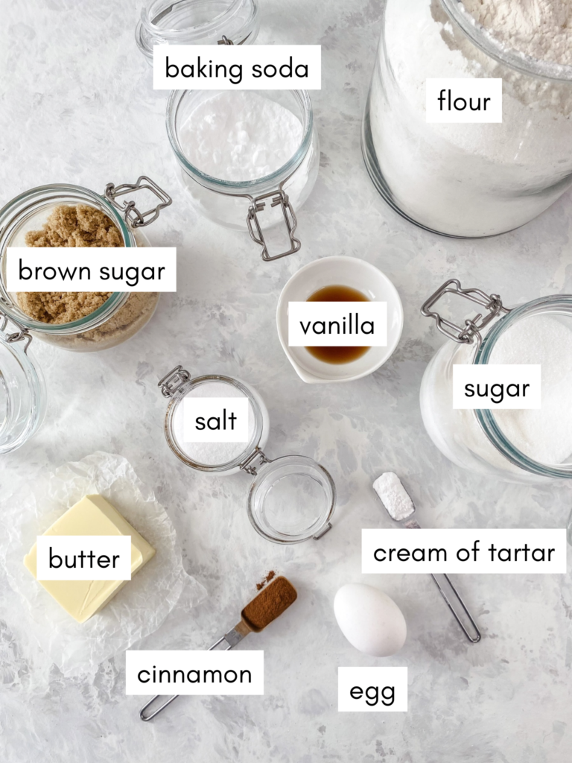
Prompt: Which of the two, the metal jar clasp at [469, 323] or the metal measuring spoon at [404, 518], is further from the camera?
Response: The metal measuring spoon.

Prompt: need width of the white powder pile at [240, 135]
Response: 7.8 centimeters.

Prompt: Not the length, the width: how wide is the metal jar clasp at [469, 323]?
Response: 3.2 centimeters.

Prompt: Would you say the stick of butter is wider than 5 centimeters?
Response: Yes.

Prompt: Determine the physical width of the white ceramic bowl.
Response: 8.2 centimeters.

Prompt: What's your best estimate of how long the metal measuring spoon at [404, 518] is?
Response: 12.8 centimeters.

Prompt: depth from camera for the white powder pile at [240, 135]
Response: 57.2 centimeters.

